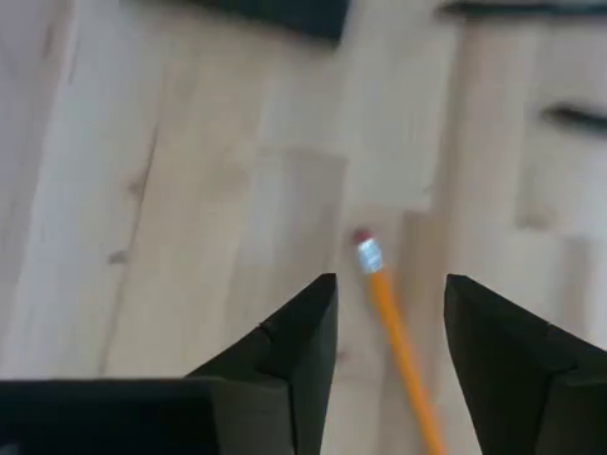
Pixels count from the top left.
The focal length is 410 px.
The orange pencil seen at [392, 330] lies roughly 0.090 metres from the fingertips.
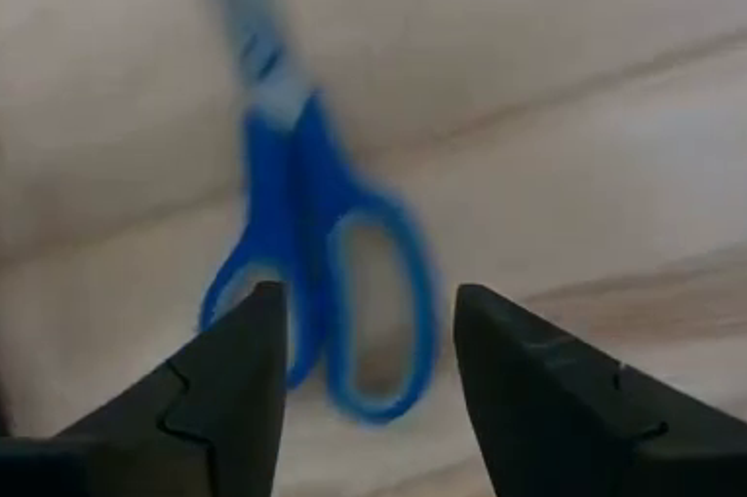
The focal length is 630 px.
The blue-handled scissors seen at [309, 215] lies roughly 0.081 metres from the fingertips.
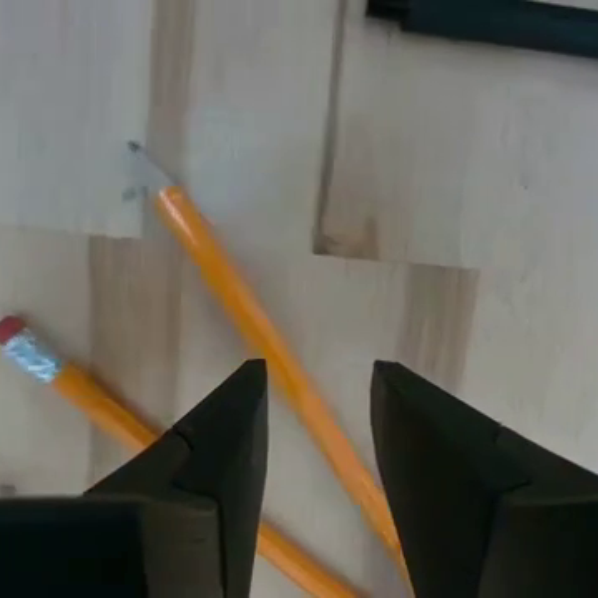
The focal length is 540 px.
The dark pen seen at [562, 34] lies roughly 0.098 metres from the fingertips.
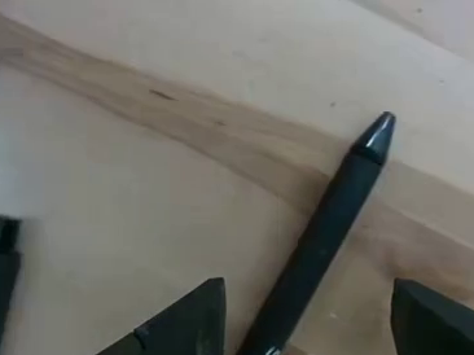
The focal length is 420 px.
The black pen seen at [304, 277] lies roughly 0.007 metres from the fingertips.
